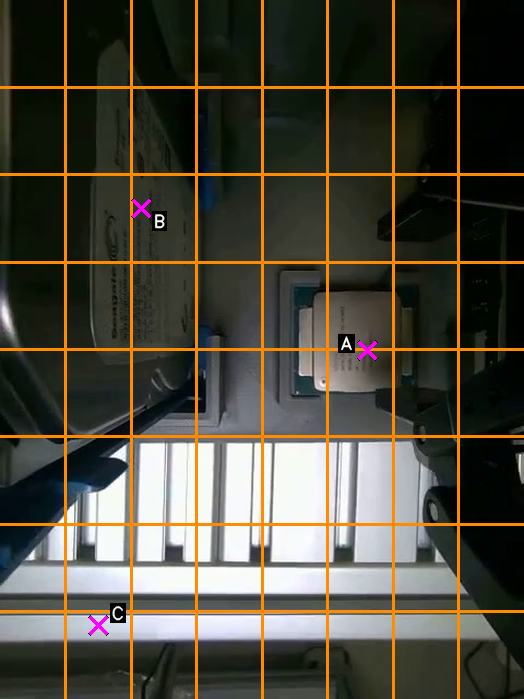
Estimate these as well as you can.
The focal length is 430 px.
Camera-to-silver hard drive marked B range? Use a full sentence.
The distance from the camera to the silver hard drive marked B is 94 millimeters.
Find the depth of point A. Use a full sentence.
Point A is at a depth of 179 millimeters.
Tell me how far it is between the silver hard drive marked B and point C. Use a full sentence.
The 3D distance between the silver hard drive marked B and point C comes to 193 millimeters.
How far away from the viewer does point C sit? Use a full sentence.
The distance from the camera to point C is 195 millimeters.
